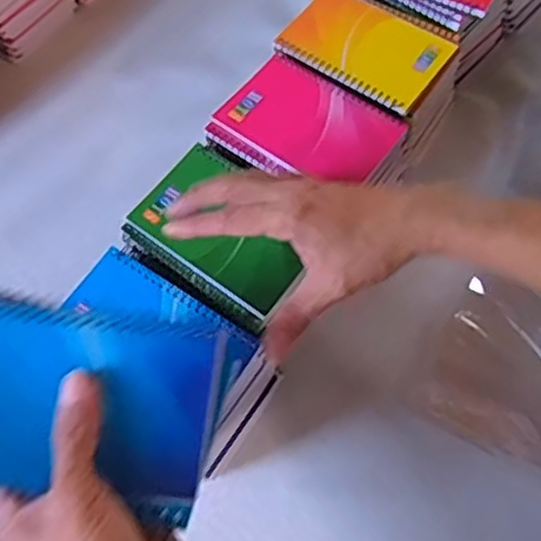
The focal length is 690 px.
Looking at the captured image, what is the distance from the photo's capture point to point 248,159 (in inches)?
20.60

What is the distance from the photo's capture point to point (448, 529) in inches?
19.43

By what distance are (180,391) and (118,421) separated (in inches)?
1.25

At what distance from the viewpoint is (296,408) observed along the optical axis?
53.1 centimetres

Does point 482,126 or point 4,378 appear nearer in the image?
point 4,378

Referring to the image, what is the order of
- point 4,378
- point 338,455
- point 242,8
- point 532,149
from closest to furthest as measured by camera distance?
point 4,378 → point 338,455 → point 532,149 → point 242,8

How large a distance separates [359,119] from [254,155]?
0.277 feet

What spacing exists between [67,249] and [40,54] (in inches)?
8.87

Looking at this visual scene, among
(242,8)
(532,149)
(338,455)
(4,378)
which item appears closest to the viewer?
(4,378)

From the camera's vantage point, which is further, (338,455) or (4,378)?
(338,455)

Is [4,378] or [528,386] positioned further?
[528,386]

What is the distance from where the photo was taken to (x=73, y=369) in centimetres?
36.4

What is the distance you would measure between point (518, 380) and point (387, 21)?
29.9 centimetres

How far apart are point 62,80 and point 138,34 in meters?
0.09

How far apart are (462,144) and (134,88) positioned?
316mm

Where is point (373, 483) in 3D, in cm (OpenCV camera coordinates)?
(7.3, 14.0, 50.9)

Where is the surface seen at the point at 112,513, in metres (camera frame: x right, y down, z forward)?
(-0.069, 0.104, 0.348)

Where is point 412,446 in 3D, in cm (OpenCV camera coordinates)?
(10.1, 11.8, 51.2)

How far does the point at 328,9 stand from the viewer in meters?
0.54

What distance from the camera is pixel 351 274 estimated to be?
1.274 feet

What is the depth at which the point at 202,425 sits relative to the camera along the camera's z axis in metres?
0.37

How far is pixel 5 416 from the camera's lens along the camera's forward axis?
362 millimetres

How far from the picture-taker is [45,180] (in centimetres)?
63.3
